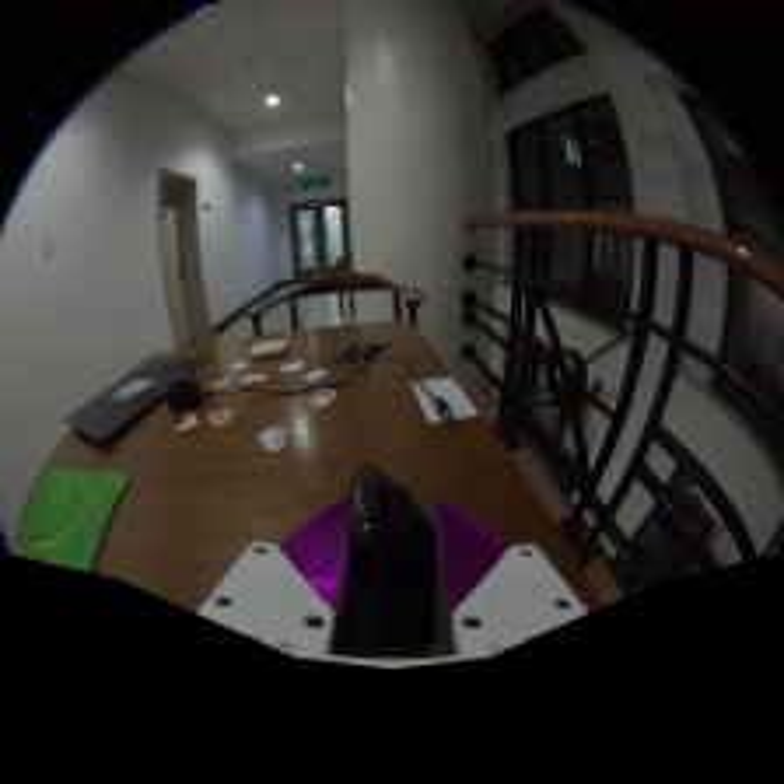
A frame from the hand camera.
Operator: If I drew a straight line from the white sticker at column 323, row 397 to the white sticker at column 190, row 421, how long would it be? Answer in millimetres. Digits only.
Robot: 187
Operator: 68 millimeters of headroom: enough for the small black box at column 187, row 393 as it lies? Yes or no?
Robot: yes
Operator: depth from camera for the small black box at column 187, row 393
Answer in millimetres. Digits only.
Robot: 360
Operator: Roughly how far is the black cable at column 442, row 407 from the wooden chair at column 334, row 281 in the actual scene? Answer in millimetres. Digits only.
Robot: 1066
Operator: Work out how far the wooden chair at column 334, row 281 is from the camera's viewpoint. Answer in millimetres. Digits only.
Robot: 1239
